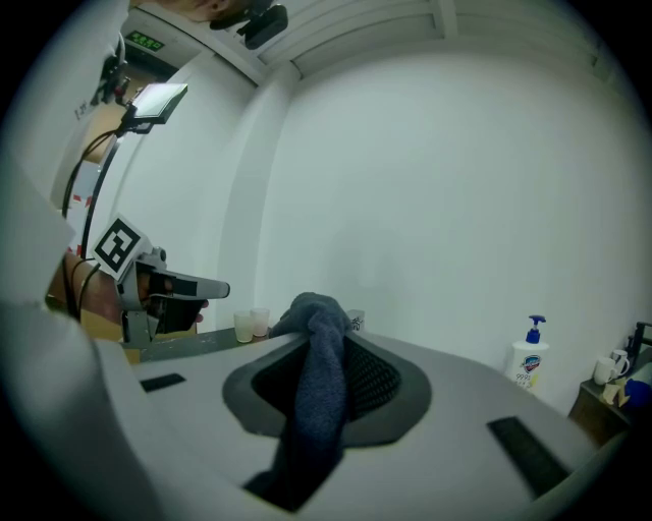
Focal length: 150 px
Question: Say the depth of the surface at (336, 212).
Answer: I'd say 0.560 meters.

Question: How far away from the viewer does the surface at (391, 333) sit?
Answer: The camera is 0.412 meters from the surface at (391, 333).

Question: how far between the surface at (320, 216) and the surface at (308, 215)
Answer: roughly 0.062 meters

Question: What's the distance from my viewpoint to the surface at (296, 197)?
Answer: That's 0.668 meters.

